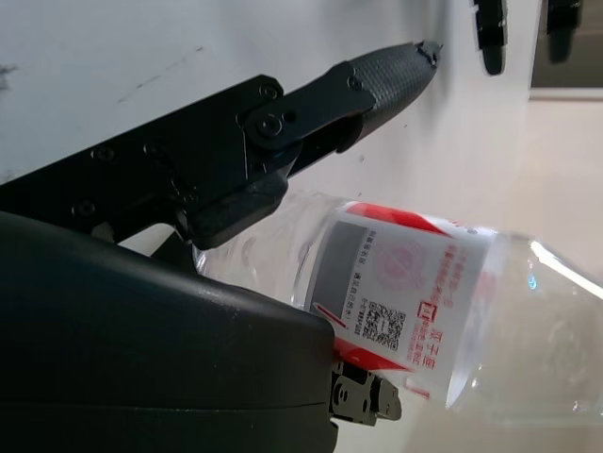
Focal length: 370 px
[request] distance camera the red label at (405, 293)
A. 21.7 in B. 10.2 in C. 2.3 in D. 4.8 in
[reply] D.
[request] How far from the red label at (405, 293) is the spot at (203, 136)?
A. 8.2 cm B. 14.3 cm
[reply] A.
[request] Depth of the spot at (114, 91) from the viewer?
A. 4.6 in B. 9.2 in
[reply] A.
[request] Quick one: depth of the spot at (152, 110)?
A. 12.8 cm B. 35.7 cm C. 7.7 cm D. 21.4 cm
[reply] A.
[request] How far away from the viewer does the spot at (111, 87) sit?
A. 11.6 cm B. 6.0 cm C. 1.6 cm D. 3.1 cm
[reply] A.
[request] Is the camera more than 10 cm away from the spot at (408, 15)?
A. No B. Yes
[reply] B.
